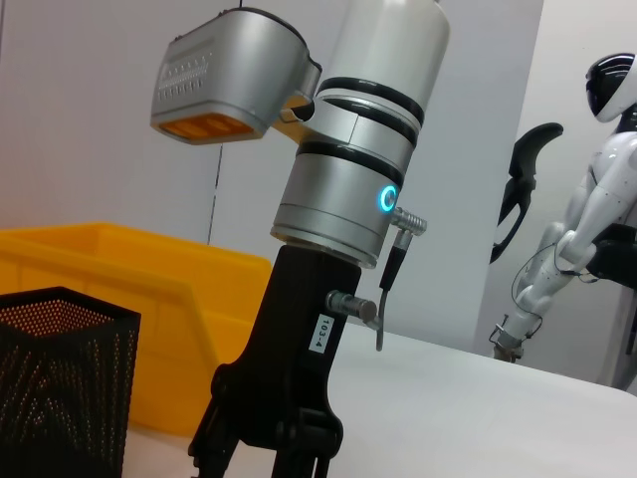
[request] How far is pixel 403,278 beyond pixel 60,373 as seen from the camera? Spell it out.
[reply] fifty-two centimetres
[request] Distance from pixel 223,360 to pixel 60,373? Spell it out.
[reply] twenty-three centimetres
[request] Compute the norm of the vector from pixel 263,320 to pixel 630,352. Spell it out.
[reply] one hundred eighty-six centimetres
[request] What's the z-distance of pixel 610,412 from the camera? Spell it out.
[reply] sixty-five centimetres
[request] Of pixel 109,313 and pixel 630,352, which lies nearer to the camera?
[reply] pixel 109,313
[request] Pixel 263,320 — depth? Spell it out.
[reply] thirty-one centimetres
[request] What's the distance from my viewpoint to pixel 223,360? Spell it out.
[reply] fifty-five centimetres
